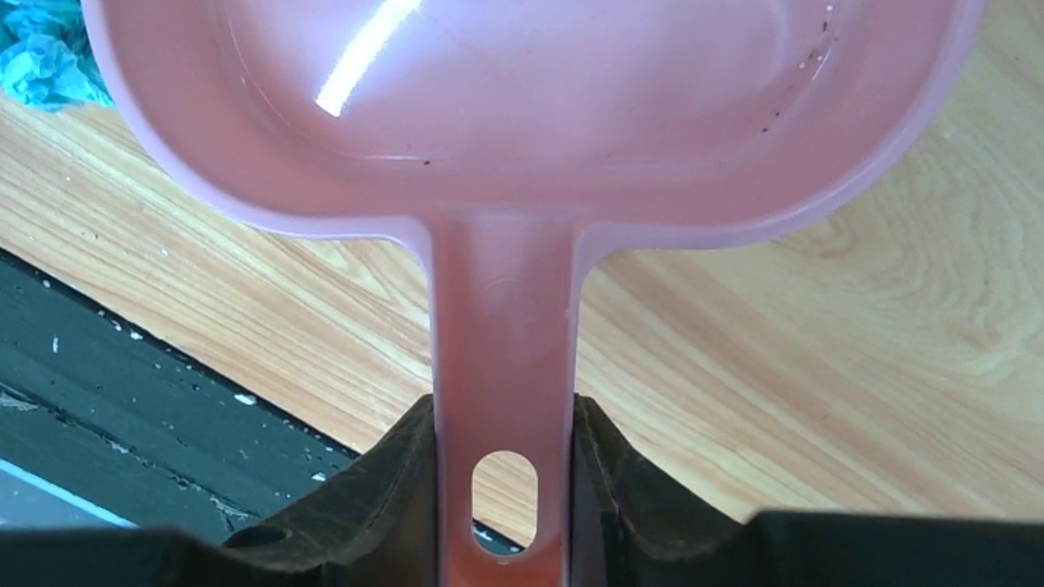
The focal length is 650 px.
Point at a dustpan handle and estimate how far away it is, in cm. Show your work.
Location: (503, 279)
Opposite edges: (437, 430), (570, 425)
Span in pixels = √((570 - 437)² + (430 - 425)²) = 133 px
Physical span ≈ 2.4 cm
Distance = focal length · physical span / span in pixels = 650 · 2.4 / 133 = 11.7 cm
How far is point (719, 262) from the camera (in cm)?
17.0
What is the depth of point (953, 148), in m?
0.142
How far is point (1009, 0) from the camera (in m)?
0.124
